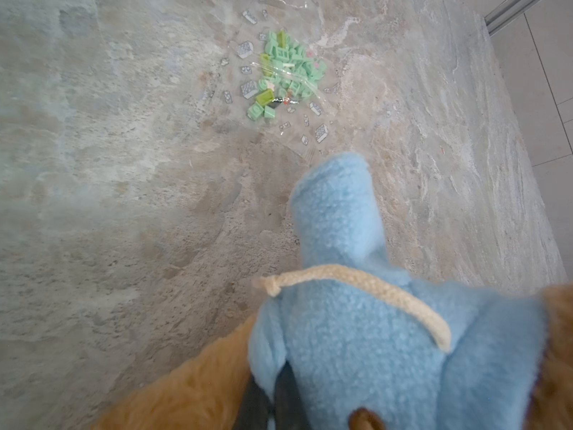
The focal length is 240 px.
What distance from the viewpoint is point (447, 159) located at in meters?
0.33

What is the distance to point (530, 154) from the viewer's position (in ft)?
1.85

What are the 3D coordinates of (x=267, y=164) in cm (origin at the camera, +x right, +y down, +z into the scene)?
(-1.5, -3.4, 17.7)

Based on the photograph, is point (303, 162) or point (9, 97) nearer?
point (9, 97)

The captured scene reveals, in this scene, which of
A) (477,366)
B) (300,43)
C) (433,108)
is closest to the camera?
(477,366)

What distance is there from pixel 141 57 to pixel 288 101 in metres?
0.10

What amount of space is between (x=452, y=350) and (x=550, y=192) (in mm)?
690

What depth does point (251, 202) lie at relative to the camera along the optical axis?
16.3 cm

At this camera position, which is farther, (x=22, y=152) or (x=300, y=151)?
(x=300, y=151)

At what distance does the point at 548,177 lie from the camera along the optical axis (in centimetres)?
54.4

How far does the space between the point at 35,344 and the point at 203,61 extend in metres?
0.18

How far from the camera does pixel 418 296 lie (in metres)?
0.08

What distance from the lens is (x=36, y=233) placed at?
0.331ft

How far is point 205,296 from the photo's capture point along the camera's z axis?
133mm

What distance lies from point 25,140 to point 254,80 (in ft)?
0.46

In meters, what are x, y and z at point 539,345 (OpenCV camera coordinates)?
(0.066, 0.032, 0.066)

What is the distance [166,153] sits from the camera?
0.461 ft

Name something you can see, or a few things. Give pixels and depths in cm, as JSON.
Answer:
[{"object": "blue fleece", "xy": [348, 335], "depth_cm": 7.6}]
